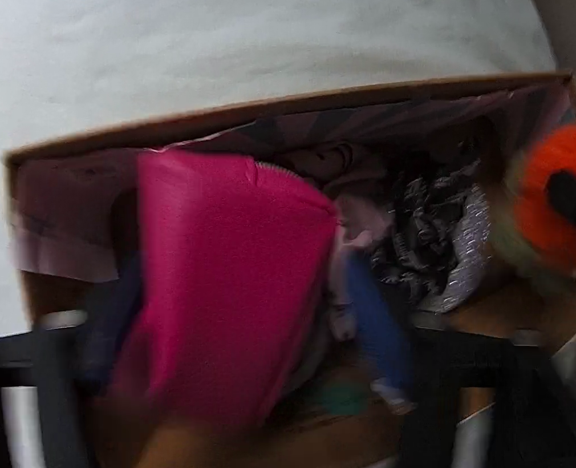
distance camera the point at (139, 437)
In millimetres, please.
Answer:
156 mm
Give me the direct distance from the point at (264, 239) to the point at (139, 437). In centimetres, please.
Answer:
14.8 cm
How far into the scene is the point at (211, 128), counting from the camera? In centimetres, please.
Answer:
12.3 cm
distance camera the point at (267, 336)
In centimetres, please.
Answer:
9.2 cm
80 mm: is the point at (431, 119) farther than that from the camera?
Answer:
yes
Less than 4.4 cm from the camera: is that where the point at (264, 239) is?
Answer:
no
